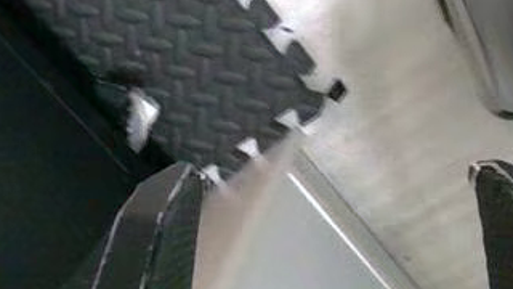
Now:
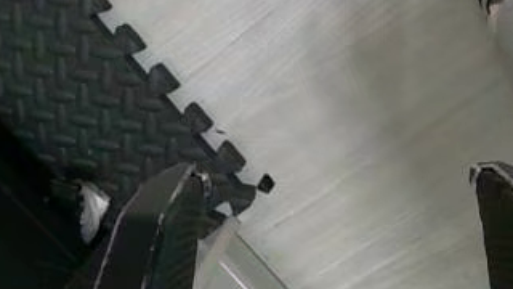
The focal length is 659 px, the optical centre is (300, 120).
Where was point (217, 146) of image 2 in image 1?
[283, 47]
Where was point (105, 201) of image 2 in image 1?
[154, 108]
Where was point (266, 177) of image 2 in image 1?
[338, 83]
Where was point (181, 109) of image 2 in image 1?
[244, 3]
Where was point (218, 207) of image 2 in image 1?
[281, 118]
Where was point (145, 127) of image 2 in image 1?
[202, 23]
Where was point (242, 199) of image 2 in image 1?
[311, 107]
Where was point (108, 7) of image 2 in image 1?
out of view
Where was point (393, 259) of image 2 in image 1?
hidden
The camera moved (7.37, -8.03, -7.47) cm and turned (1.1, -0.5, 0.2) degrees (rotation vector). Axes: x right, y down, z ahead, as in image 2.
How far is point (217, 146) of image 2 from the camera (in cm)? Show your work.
Match in image 1: (283, 47)
Lens distortion: small
Without the rotation = (283, 47) rotated by (-1.1, 0.5, -0.2) degrees = (289, 60)
Parallax in y = 60 - 146 = -86 px
Pixels from centre = 60 - 120 = -60 px
Depth = (focal length * move down - pixels from centre * move ahead) / parallax = (659 * (-8.03) - (-60) * (-7.47)) / (-86) = (-5291.77 - 448.2) / (-86) = -5739.97 / (-86) = 66.7 cm
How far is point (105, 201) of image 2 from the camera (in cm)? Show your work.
Match in image 1: (154, 108)
Lens distortion: small
Without the rotation = (154, 108) rotated by (-1.1, 0.5, -0.2) degrees = (160, 121)
Parallax in y = 121 - 201 = -80 px
Pixels from centre = 121 - 120 = 1 px
Depth = (focal length * move down - pixels from centre * move ahead) / parallax = (659 * (-8.03) - 1 * (-7.47)) / (-80) = (-5291.77 - (-7.47)) / (-80) = -5284.3 / (-80) = 66.1 cm
